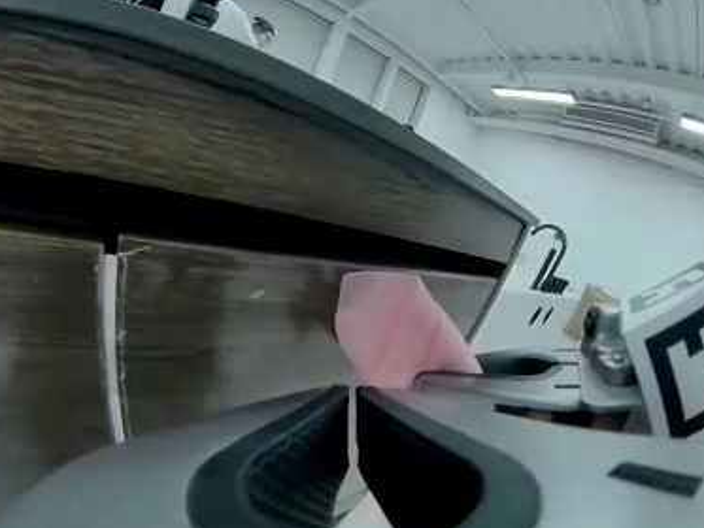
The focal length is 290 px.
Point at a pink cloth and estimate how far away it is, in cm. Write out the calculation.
Location: (393, 332)
Edge pixels: (339, 339), (448, 315)
Size in pixels = √((448 − 339)² + (339 − 315)²) = 112 px
Physical size ≈ 7.6 cm
Depth = focal length × physical size / size in pixels = 290 × 7.6 / 112 = 19.7 cm
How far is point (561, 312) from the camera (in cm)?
139.5
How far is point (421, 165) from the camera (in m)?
0.177
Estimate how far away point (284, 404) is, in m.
0.086
